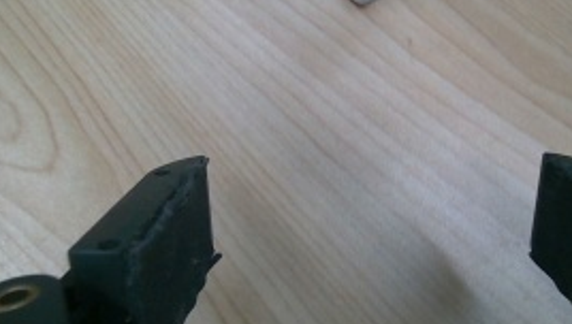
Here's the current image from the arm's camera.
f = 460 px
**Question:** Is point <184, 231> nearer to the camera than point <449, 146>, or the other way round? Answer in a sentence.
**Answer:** For point <449, 146> versus point <184, 231>, closer to the camera is point <184, 231>.

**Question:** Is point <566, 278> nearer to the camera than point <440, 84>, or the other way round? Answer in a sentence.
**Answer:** For point <440, 84> versus point <566, 278>, closer to the camera is point <566, 278>.

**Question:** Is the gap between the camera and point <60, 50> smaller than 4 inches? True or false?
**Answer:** False.

